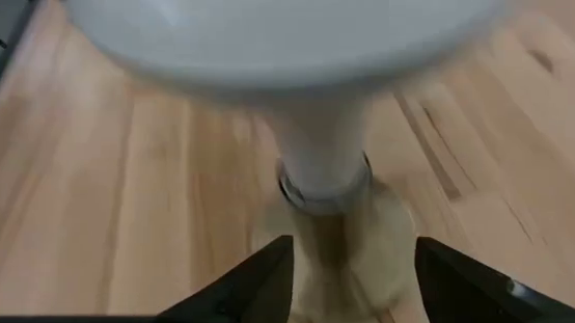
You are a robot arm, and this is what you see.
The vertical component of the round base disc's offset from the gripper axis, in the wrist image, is 67 millimetres down.
